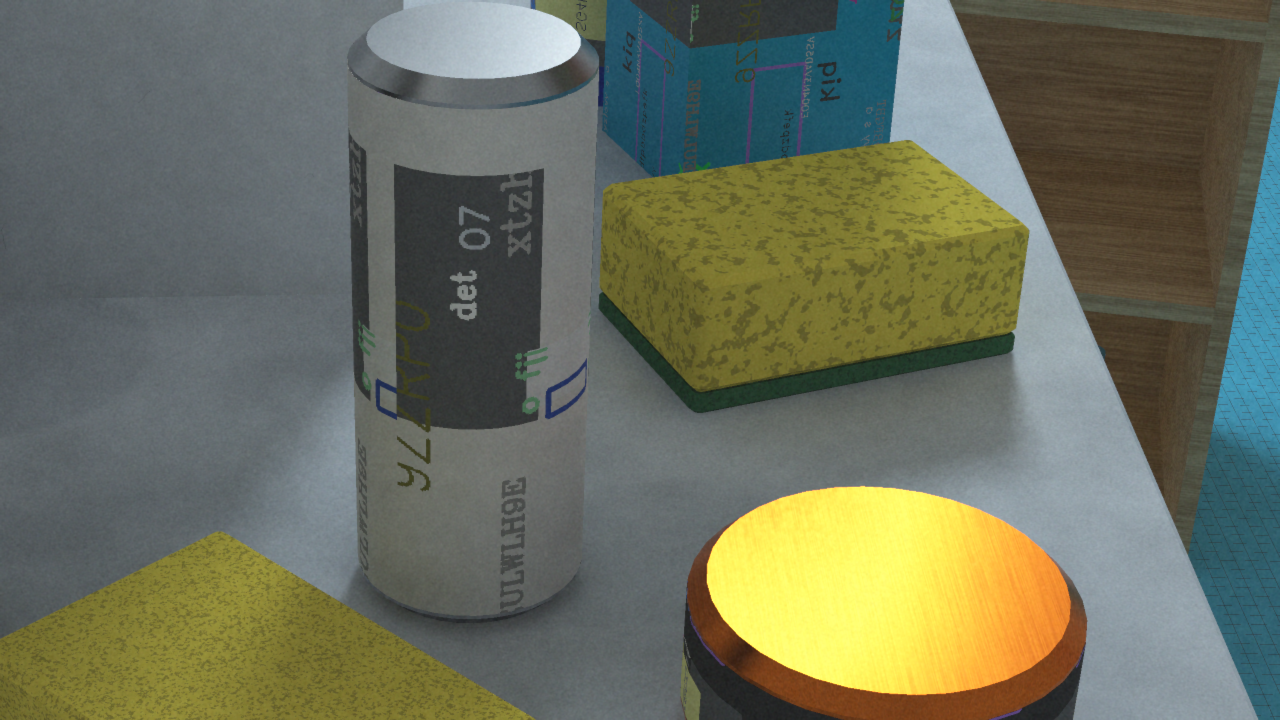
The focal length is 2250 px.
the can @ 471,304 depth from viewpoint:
47.3 cm
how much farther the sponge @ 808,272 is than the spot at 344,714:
15.8 cm
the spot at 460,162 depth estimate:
45.7 cm
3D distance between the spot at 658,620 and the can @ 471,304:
9.6 cm
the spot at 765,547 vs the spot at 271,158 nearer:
the spot at 765,547
